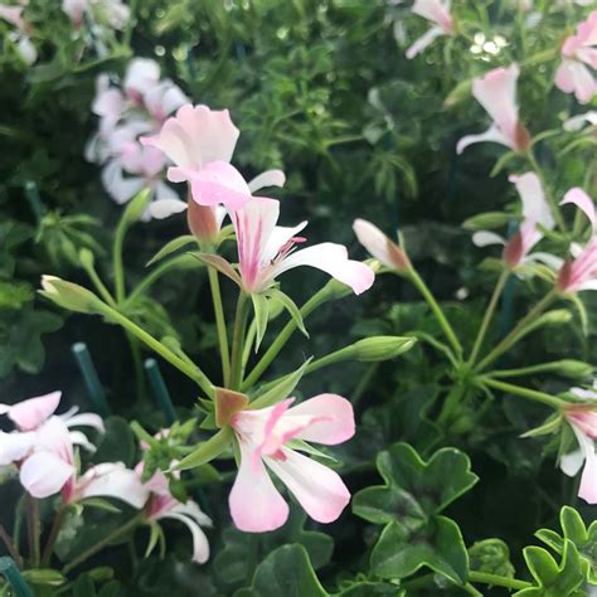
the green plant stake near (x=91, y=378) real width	0.6 cm
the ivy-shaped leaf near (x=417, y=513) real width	4.3 cm
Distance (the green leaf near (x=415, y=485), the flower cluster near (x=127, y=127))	23.1 cm
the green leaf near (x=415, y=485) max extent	4.3 cm
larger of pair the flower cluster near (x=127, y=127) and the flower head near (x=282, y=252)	The flower cluster
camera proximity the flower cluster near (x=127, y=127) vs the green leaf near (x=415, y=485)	The green leaf
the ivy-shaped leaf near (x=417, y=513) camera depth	41.6 cm
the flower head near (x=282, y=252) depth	36.7 cm
